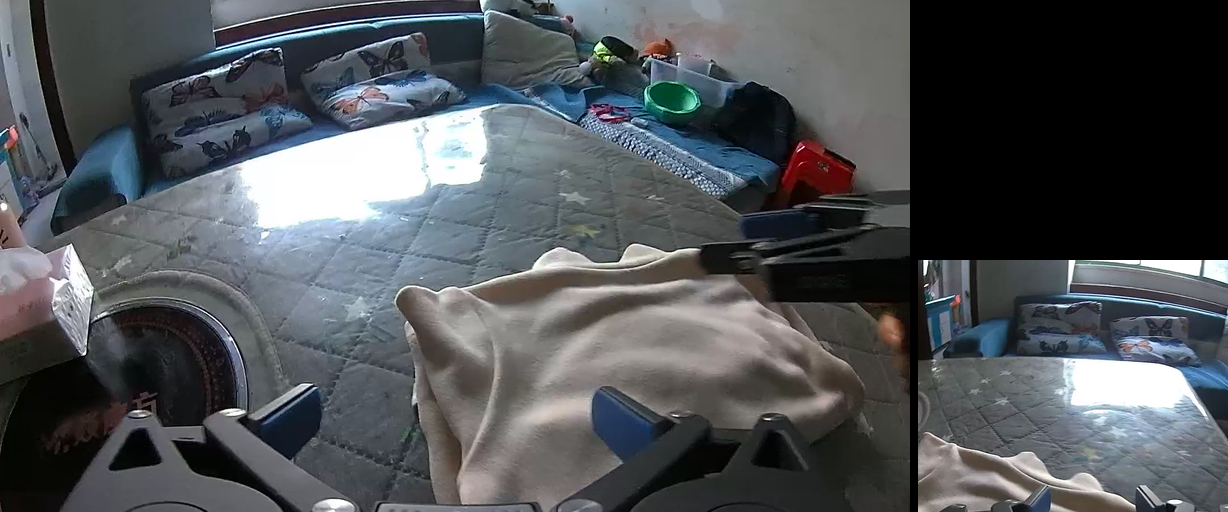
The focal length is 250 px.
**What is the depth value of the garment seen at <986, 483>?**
That's 20.4 centimetres.

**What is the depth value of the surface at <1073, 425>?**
That's 33.6 centimetres.

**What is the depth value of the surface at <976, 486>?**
That's 20.2 centimetres.

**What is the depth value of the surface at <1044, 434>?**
That's 31.8 centimetres.

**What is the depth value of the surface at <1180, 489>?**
That's 22.8 centimetres.

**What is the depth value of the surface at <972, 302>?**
That's 198.9 centimetres.

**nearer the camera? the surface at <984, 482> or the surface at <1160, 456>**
Should be the surface at <984, 482>.

